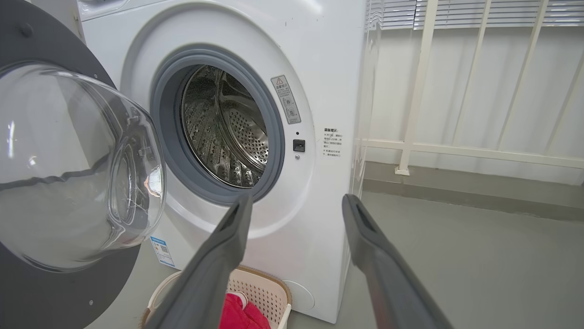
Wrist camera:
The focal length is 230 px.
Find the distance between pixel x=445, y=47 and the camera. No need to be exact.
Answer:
117 centimeters
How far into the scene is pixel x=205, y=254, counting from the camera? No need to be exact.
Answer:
7 centimeters
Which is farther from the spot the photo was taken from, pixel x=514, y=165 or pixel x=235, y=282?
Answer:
pixel x=514, y=165
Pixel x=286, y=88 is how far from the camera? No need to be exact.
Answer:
40 centimeters
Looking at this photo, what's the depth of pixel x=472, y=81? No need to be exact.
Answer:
106 centimeters
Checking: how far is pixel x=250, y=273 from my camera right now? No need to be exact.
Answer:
56 centimeters
